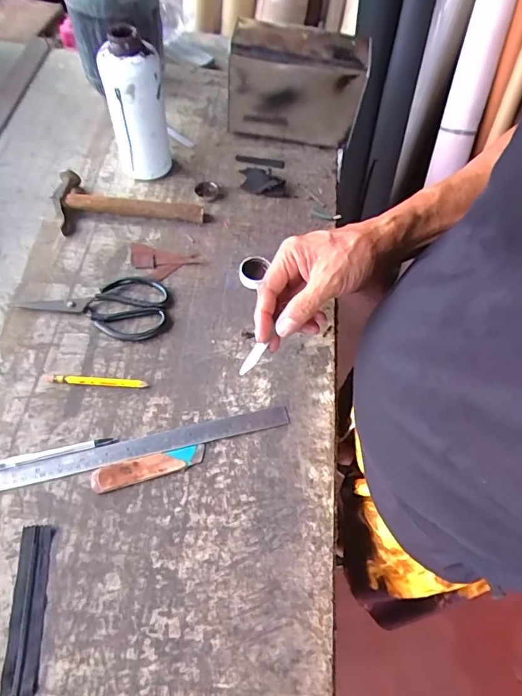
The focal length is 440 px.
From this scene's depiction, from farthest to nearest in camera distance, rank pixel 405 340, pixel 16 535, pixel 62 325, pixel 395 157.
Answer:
pixel 395 157, pixel 62 325, pixel 16 535, pixel 405 340

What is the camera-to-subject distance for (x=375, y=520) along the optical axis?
0.54m

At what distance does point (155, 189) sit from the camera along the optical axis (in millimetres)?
748

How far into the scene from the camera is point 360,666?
1.14 metres

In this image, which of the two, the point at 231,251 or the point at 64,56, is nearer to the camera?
the point at 231,251

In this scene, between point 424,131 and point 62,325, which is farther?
point 424,131

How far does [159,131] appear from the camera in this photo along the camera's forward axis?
29.20 inches

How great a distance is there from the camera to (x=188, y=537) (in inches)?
19.48

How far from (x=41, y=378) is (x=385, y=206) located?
1439 millimetres

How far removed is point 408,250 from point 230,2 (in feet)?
4.77

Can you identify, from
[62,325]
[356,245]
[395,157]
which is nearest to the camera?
[356,245]

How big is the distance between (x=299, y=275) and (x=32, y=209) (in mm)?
546

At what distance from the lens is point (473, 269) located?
287 mm

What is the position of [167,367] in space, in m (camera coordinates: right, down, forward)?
(-0.126, 0.026, 0.598)

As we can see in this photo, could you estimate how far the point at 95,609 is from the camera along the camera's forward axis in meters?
0.46

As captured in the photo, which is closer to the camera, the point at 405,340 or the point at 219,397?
the point at 405,340

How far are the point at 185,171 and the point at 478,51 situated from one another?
1033mm

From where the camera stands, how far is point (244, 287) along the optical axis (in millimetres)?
672

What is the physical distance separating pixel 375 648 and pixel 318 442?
0.92 m

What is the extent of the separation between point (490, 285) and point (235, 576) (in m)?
0.39

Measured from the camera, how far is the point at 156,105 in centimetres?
69.4

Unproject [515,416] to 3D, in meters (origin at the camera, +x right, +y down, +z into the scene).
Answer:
(0.130, 0.035, 0.225)

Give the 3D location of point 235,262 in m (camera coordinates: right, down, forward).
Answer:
(-0.040, -0.134, 0.696)
